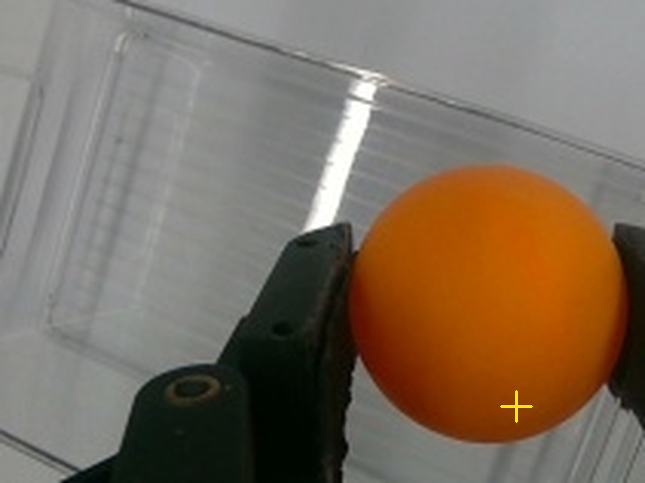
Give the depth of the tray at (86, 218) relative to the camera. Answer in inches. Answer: ~13.5 inches
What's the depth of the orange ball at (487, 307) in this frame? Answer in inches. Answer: ~2.9 inches
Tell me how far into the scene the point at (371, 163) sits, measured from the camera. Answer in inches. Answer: ~11.1 inches
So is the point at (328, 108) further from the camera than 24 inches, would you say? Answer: Nope
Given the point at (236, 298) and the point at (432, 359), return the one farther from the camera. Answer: The point at (236, 298)
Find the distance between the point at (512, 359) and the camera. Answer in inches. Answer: ~2.9 inches
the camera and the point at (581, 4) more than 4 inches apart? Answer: Yep
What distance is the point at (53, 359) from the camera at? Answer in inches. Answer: ~14.1 inches
